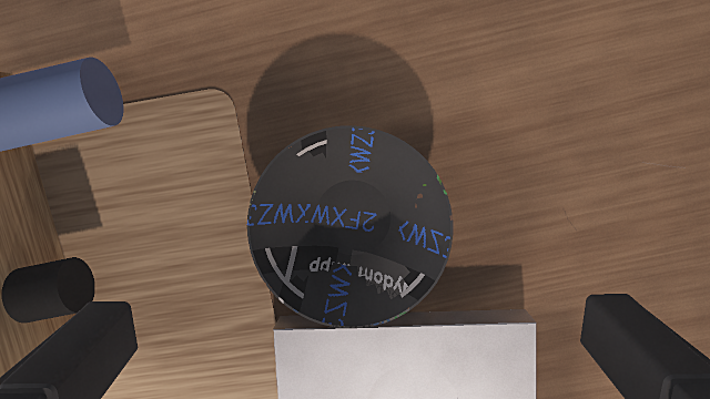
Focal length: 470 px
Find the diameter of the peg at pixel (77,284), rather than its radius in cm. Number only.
2.7

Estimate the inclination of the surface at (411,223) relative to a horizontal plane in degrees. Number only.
47

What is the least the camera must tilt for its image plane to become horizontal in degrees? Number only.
8

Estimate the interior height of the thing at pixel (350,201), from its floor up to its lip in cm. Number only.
3.3

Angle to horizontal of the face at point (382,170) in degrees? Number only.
47

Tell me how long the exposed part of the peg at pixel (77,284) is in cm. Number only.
2.7

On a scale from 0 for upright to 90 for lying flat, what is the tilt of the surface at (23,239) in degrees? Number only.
0

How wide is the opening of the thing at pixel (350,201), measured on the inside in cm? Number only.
9.4

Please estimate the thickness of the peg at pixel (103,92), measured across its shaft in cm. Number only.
3.1

